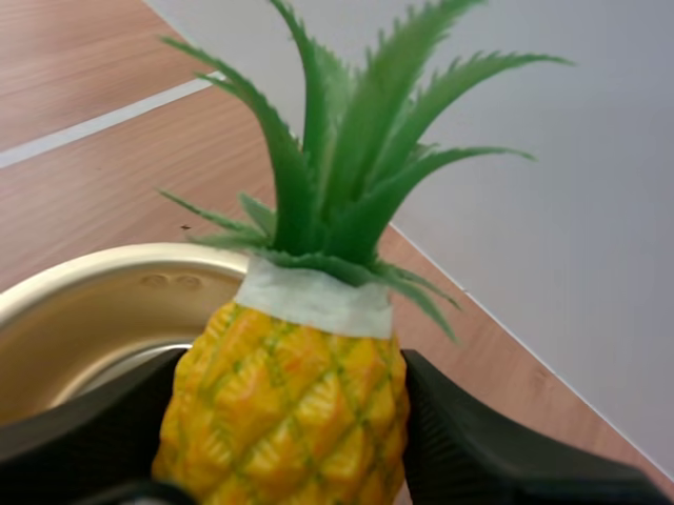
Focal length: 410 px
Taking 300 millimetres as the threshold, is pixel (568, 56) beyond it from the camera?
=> no
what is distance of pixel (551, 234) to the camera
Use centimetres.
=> Close to 22.1 centimetres.
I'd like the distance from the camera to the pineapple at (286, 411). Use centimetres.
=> Around 7.6 centimetres.
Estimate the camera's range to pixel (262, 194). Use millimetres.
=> About 294 millimetres from the camera.
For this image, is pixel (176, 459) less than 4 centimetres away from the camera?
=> no
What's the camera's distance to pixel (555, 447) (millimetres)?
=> Its depth is about 64 millimetres.
